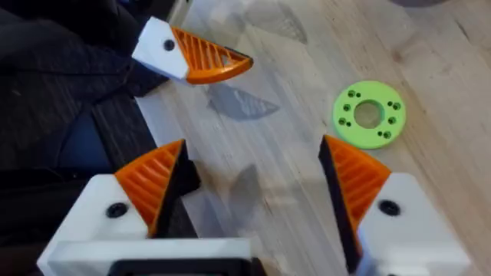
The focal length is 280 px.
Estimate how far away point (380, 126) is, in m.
0.358
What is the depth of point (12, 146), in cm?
155.7
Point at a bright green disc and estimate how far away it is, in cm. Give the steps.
Pixel: (369, 91)
Edges: (333, 114), (405, 114)
Apparent size = 405 - 333 = 72 px
Physical size: about 8.8 cm
Distance = focal length * physical size / apparent size = 280 * 8.8 / 72 = 34.2 cm
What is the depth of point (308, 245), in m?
0.383
